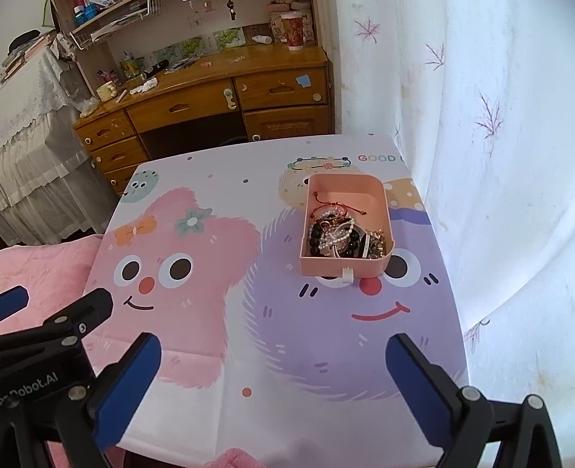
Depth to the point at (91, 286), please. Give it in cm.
43.3 cm
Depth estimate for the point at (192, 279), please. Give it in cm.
41.8 cm
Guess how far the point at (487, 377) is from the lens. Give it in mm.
228 mm
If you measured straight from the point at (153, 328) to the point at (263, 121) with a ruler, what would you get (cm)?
88.9 cm
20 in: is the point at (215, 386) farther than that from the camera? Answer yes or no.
No
